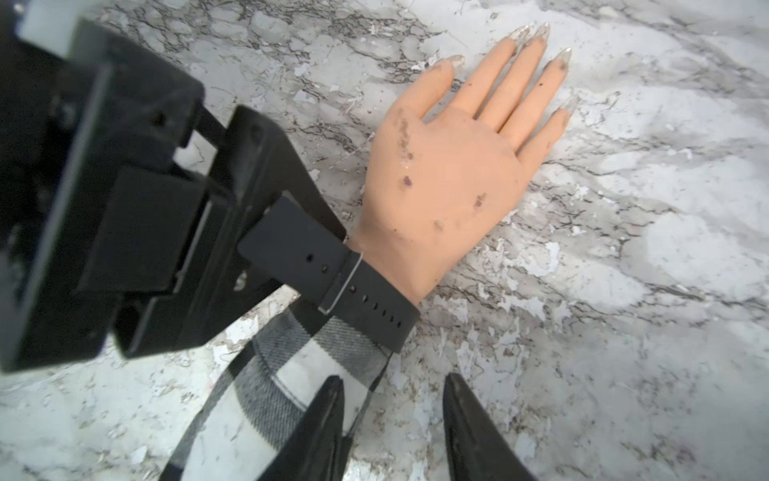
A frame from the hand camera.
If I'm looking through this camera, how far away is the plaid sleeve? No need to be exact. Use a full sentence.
Looking through the camera, the plaid sleeve is about 11 centimeters away.
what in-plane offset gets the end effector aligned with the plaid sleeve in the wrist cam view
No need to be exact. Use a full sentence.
The gripper is lined up with the plaid sleeve once it moves 3 centimeters left and 1 centimeter up.
